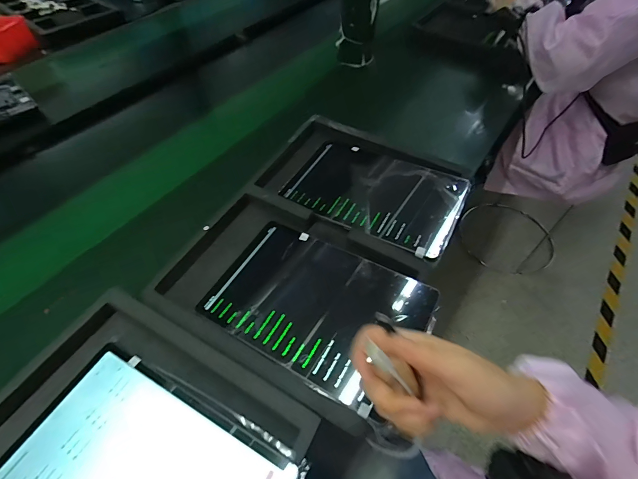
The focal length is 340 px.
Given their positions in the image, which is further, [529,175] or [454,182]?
[529,175]

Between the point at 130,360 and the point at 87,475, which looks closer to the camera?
the point at 87,475

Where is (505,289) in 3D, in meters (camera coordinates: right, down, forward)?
(0.716, 0.190, 1.291)

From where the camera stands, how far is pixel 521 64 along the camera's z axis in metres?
0.696

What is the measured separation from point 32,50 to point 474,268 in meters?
1.553

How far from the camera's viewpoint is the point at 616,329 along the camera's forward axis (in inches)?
47.08

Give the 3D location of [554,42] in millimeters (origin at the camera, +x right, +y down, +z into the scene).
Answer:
(429, -359, 613)

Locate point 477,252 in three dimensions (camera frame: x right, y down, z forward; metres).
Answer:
(0.651, 0.053, 1.382)

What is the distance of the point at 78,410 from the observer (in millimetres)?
338

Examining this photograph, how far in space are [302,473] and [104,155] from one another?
82.6 centimetres

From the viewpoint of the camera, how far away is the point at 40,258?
48.8 cm

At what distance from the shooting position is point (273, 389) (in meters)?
0.347

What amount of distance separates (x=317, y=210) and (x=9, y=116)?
68.1cm

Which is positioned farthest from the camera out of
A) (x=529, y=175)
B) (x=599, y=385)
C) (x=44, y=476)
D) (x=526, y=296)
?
(x=526, y=296)

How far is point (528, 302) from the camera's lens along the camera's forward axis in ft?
4.129

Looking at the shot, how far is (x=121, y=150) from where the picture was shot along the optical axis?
0.842m

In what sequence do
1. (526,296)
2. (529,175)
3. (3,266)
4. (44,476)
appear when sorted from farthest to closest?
(526,296) > (529,175) > (3,266) > (44,476)

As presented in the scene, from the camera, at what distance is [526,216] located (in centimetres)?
150.3

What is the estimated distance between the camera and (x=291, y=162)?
572mm

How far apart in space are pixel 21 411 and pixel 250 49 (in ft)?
4.033

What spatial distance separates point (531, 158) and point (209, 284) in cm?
91.0

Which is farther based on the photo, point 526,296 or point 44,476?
point 526,296

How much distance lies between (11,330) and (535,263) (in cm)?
157.9
